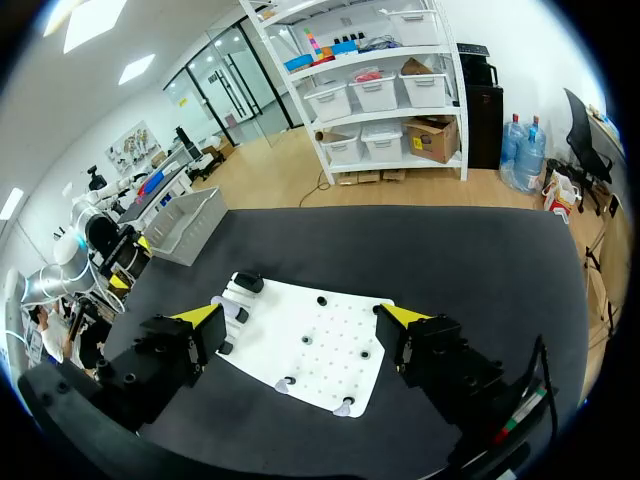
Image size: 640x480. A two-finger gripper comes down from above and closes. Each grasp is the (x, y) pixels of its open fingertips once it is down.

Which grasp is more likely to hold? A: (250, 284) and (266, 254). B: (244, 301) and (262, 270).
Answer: B

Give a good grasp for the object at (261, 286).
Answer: [[242, 302], [260, 268]]

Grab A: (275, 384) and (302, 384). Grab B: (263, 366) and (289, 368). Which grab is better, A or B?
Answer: A

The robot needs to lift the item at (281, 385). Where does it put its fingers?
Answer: [[273, 386], [305, 386]]

